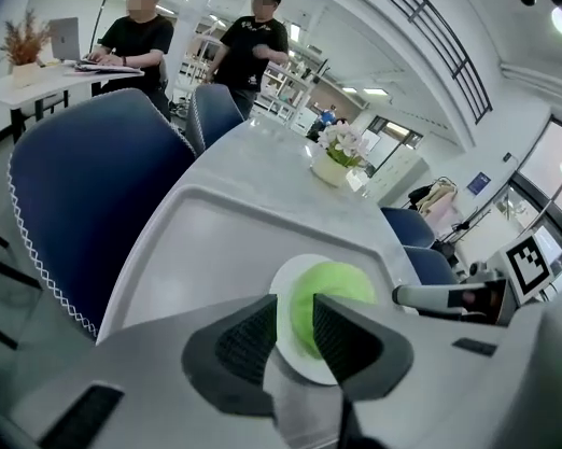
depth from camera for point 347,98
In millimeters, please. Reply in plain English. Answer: Seen from the camera, point 347,98 lies at a depth of 4531 mm.
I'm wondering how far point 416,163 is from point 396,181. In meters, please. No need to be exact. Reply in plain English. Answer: Point 416,163 lies at a distance from point 396,181 of about 0.61 m.
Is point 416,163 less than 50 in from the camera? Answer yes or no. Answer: no
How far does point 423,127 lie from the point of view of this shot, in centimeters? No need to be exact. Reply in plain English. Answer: The camera is separated from point 423,127 by 297 cm.
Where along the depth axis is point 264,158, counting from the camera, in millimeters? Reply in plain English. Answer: From the viewpoint of this photo, point 264,158 is 433 mm away.
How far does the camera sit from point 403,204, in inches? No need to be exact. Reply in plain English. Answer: The estimated depth of point 403,204 from the camera is 127 in.
